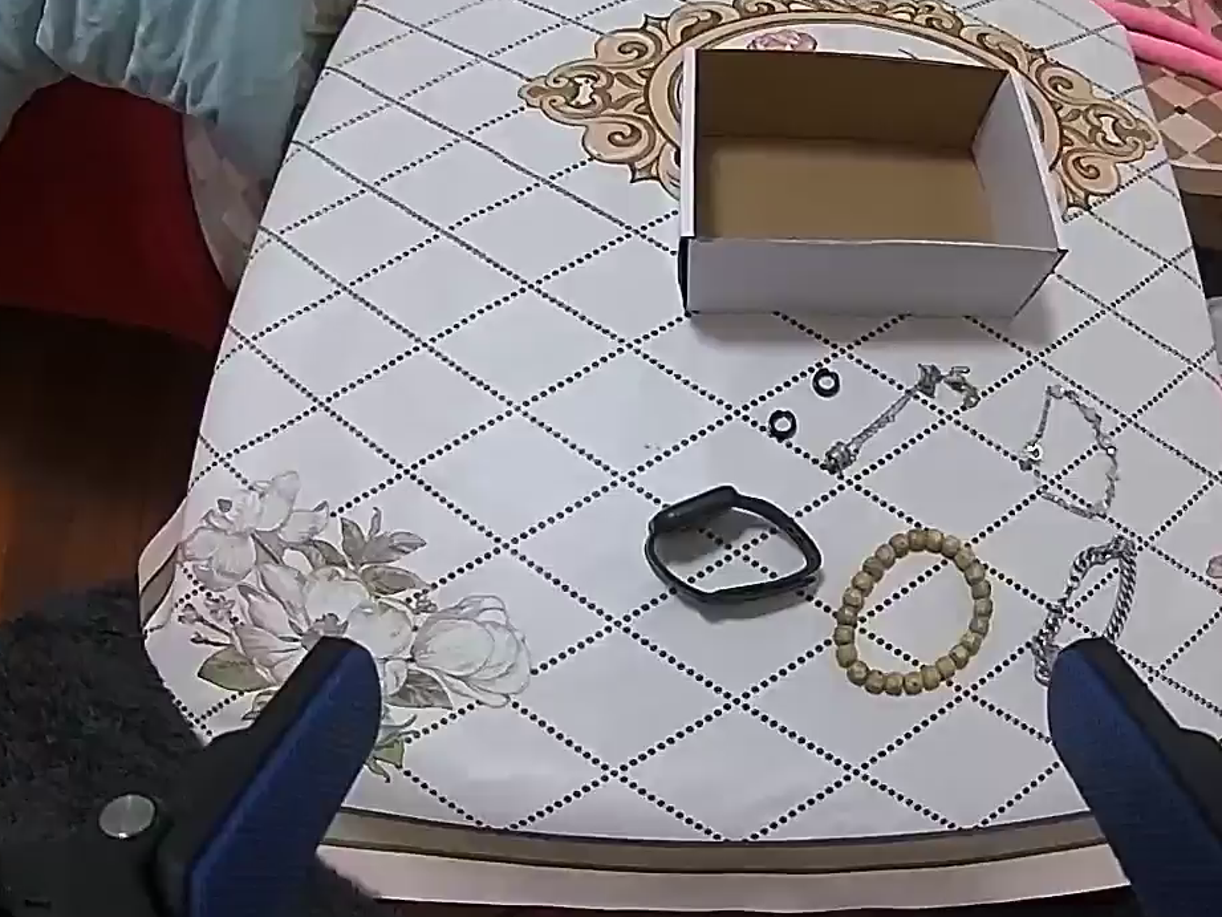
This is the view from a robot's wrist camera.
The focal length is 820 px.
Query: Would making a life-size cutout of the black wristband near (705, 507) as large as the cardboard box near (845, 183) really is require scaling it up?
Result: yes
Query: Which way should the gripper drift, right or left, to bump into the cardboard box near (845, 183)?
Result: right
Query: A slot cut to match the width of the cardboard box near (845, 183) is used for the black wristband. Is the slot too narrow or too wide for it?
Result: too wide
